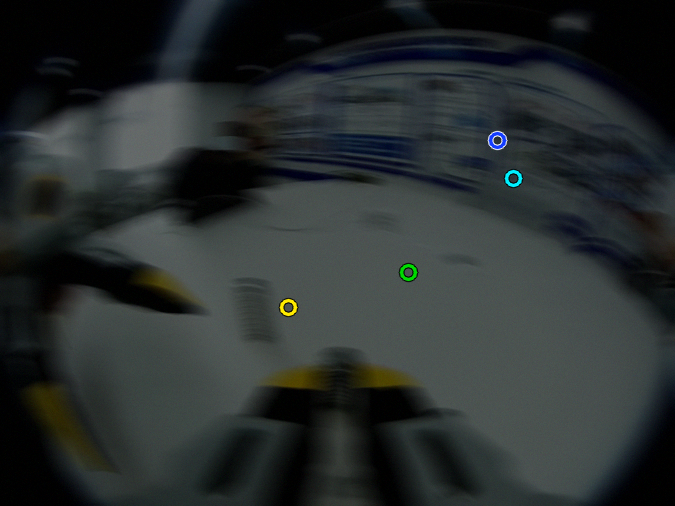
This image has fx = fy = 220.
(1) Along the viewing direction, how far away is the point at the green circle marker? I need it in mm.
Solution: 295
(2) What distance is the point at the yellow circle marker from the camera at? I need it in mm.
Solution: 216
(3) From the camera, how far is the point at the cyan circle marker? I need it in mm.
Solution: 1369
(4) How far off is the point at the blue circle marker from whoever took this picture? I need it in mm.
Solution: 1339
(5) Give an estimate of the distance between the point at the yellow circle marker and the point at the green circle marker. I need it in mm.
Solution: 169
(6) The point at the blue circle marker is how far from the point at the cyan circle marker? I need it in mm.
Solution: 354
